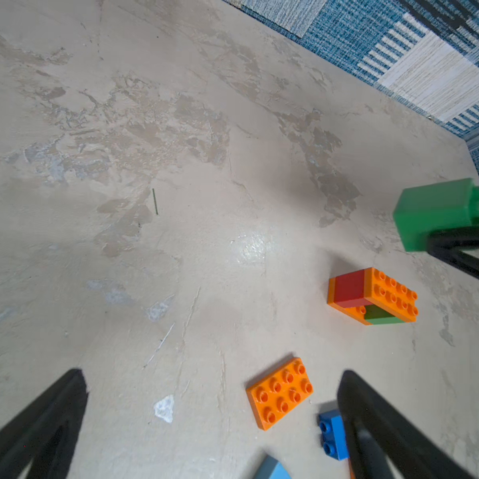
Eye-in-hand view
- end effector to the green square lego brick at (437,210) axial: 9.9 centimeters
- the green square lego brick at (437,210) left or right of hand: right
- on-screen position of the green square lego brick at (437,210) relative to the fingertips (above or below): above
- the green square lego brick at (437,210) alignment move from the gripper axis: 14.5 centimeters to the right; 2.1 centimeters up
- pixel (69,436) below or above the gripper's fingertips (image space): below
